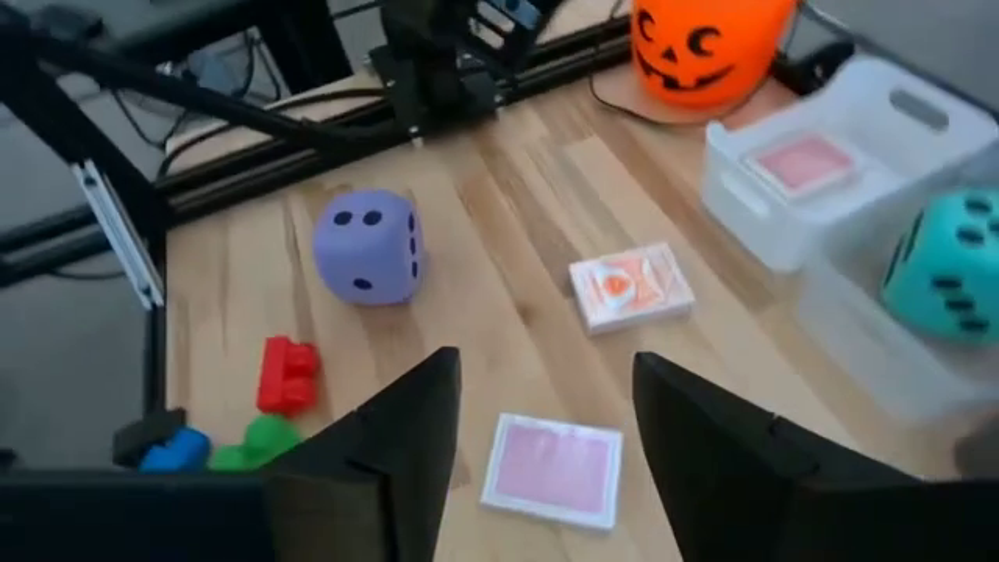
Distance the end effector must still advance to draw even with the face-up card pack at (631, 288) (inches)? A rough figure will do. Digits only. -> 12
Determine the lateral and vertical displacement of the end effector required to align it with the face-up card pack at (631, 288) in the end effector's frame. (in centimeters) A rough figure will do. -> 10 to the right; 10 down
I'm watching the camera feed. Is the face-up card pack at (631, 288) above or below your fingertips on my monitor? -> above
